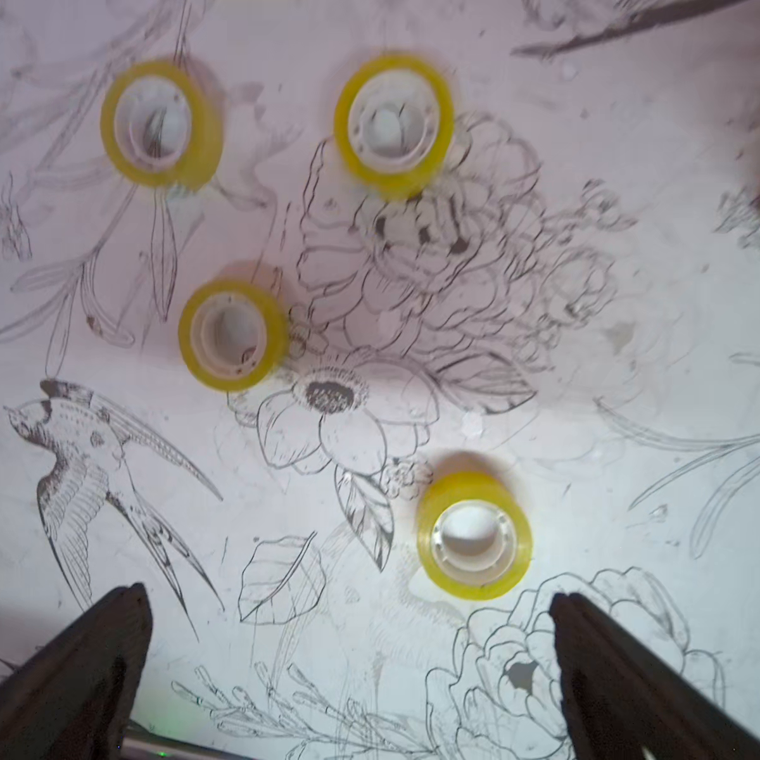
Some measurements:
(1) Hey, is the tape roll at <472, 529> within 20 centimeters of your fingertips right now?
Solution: yes
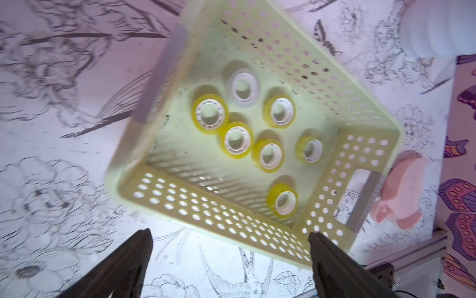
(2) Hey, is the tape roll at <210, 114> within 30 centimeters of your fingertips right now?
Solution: yes
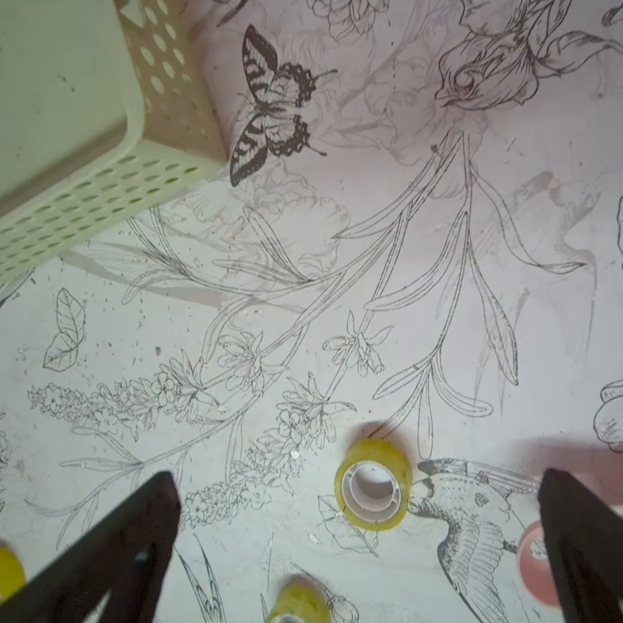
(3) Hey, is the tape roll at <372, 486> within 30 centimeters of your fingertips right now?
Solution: yes
